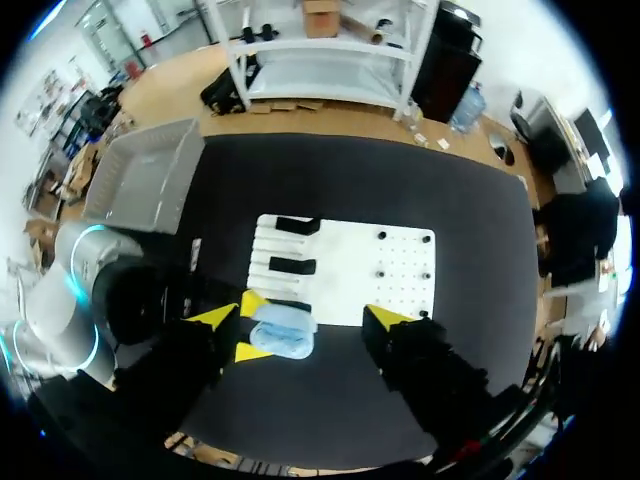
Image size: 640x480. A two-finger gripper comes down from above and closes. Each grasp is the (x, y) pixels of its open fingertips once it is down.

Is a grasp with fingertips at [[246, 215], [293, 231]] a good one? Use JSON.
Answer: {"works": false, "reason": "finger_hits_object"}

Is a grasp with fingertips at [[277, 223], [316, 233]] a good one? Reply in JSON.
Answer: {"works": false, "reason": "finger_hits_object"}

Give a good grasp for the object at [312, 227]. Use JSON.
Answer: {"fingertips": [[297, 241], [300, 215]]}

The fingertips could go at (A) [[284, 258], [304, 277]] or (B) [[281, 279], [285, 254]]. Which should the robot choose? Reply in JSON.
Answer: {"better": "B", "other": "too_narrow"}

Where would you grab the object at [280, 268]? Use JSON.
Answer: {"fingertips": [[292, 281], [295, 254]]}

